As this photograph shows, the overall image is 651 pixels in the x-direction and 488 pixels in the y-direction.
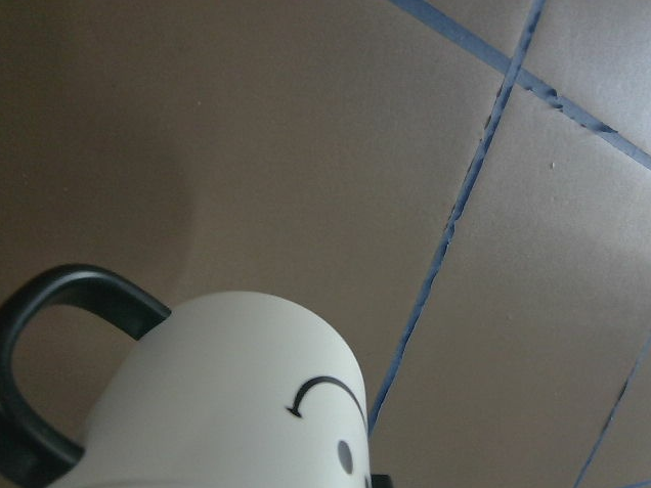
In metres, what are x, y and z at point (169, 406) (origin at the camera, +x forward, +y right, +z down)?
(0.105, -0.034, 0.036)

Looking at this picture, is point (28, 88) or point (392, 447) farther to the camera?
point (392, 447)

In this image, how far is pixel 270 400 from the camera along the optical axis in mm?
110

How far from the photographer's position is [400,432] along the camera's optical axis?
1.142 feet

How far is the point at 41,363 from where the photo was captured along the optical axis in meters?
0.231

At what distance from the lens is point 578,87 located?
28.3 cm

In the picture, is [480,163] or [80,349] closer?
[80,349]

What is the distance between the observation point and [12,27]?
6.92 inches

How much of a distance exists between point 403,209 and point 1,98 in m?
0.196

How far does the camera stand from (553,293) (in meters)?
0.349

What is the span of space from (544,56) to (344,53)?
0.397 ft

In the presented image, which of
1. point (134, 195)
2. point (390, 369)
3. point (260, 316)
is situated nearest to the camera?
point (260, 316)

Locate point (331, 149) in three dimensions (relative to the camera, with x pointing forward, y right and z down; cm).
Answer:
(24.1, 0.3, -4.8)

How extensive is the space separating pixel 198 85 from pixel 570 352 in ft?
1.148

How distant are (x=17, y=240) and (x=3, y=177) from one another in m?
0.028

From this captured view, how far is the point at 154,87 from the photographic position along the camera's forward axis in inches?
7.93

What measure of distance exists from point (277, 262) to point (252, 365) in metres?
0.139

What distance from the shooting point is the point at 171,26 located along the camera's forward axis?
195 mm

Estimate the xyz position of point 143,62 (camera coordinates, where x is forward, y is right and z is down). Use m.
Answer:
(0.196, -0.075, -0.075)

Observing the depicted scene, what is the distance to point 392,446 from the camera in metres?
0.351

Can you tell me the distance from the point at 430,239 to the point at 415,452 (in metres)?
0.180

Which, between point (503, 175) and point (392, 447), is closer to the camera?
point (503, 175)

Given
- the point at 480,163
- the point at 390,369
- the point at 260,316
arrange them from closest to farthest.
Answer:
the point at 260,316
the point at 480,163
the point at 390,369
